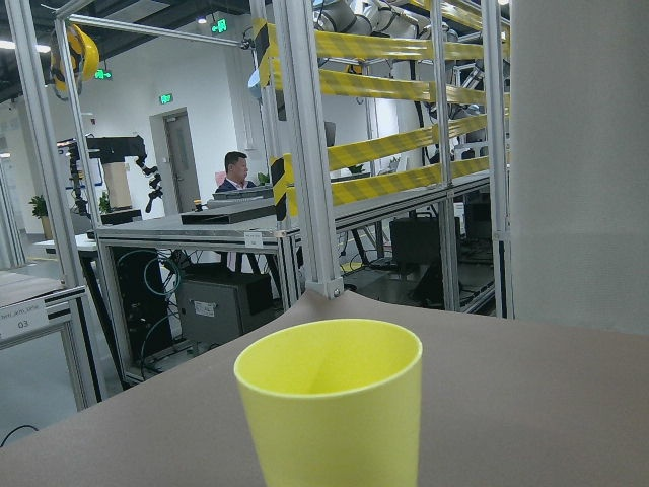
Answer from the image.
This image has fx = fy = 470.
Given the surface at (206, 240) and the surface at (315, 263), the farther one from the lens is the surface at (206, 240).
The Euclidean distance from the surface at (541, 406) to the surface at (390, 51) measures 185.4 cm.
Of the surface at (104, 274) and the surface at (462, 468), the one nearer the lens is the surface at (462, 468).
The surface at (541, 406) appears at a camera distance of 30.1 cm.
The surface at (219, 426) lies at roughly 32.4 cm from the camera.
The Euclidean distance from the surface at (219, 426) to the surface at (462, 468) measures 16.3 cm.
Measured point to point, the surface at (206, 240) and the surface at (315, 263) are 117.6 cm apart.
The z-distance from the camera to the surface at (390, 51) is 191.9 cm.
